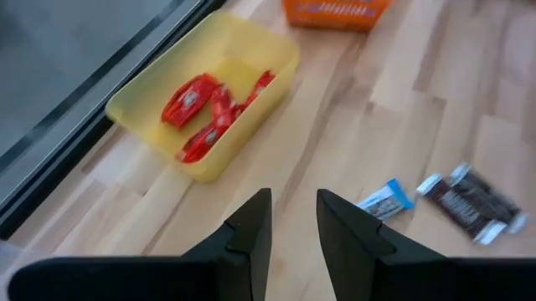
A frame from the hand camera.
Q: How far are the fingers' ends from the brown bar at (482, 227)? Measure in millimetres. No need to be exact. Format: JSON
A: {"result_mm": 255}
